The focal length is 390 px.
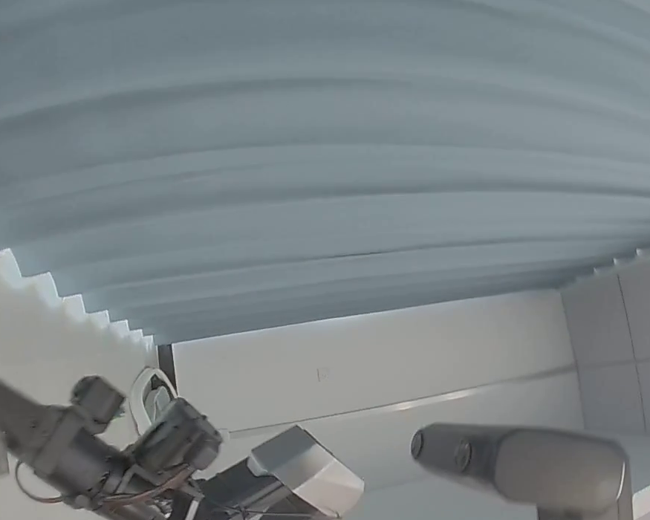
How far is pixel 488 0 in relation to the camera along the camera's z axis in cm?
45.4

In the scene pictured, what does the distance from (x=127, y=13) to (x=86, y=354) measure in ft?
3.927

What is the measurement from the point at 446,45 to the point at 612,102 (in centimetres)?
35.6

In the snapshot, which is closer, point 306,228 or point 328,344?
point 306,228

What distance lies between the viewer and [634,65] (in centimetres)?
52.1

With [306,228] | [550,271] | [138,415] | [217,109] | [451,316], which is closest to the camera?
[217,109]

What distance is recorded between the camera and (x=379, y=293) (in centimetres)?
174.3

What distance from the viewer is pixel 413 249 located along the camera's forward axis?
1.260m

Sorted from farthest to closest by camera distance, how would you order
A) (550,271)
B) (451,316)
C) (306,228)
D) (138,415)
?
(451,316) > (550,271) > (138,415) > (306,228)

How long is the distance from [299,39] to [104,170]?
37.6cm

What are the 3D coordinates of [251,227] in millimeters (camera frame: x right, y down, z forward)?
(-177, -80, 939)

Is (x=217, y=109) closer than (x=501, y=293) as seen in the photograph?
Yes

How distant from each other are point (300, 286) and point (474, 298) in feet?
4.238

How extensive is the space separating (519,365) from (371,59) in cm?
228.3

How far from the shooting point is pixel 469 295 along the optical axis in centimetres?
217.2

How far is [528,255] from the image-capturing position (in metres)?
1.491

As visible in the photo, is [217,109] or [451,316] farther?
[451,316]

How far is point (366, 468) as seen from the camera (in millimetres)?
1990

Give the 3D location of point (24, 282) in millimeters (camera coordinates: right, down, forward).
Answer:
(-847, 27, 946)

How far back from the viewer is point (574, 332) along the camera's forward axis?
225.3 cm

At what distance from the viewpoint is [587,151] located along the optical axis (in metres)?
0.754

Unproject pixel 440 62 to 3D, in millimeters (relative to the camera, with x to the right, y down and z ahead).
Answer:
(156, -286, 517)

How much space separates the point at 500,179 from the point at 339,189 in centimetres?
38.1
